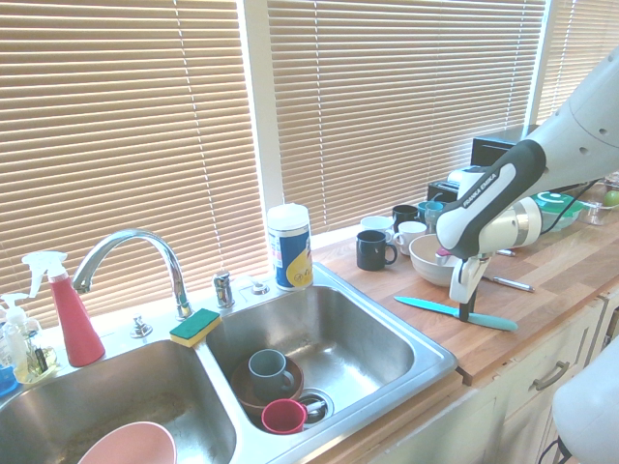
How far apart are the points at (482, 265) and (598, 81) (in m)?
0.47
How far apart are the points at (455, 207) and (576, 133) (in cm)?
21.1
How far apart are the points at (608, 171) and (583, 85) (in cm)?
11.5
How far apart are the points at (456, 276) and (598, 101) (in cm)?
40.4
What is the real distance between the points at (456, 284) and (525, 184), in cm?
29.3
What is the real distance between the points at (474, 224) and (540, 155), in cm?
14.5
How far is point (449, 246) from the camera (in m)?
0.66
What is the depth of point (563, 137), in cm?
47.3
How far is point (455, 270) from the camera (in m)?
0.75
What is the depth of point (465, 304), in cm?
84.0
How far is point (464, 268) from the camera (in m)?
0.75
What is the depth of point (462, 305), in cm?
84.6
